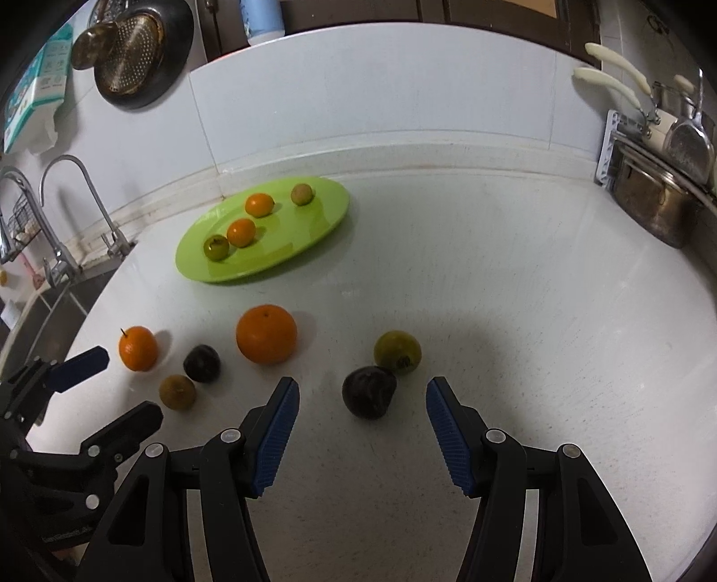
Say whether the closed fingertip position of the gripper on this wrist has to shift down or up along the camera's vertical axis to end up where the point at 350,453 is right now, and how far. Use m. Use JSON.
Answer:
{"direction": "down", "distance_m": 0.044}

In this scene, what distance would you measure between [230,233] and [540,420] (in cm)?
31.8

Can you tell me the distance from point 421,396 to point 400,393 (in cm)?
1.3

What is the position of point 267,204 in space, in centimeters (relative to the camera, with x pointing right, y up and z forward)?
(-11.6, 12.7, 30.9)

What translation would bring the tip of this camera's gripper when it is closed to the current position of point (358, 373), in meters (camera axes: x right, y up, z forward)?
(-0.003, 0.001, 0.017)

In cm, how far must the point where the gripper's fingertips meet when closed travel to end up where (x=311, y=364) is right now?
6.1

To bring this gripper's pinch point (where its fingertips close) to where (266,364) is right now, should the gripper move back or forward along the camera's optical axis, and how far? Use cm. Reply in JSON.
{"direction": "forward", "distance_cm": 3.9}

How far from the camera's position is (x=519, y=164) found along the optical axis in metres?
0.36

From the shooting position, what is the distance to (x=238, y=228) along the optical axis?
10.34 inches

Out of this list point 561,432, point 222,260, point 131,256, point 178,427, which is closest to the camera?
point 561,432

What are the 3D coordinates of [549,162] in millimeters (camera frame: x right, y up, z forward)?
(329, 256, 354)

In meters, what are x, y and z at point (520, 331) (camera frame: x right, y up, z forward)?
(0.115, -0.017, 0.176)

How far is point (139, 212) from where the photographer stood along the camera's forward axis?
0.40m

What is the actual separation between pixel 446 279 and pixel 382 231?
92 millimetres

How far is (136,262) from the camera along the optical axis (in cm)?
32.5

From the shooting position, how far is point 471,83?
0.28 meters

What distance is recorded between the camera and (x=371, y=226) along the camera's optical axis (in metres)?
0.28

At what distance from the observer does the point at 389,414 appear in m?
0.15

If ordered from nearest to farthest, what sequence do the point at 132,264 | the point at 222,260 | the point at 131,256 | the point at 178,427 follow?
the point at 178,427 → the point at 222,260 → the point at 132,264 → the point at 131,256

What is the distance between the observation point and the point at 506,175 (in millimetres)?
362

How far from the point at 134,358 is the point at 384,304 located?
0.700 feet

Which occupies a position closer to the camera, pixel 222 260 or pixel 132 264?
pixel 222 260

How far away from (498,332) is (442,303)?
48 millimetres

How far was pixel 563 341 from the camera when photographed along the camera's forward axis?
0.16 m

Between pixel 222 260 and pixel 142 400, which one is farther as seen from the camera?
pixel 222 260

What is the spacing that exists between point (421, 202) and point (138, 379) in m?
0.35
